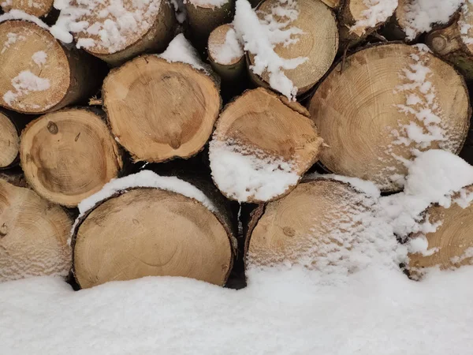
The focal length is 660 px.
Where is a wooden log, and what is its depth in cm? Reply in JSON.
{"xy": [153, 238], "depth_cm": 142.8}
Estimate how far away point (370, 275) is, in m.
1.41
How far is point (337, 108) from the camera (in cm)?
141.7
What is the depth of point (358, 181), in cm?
144.8
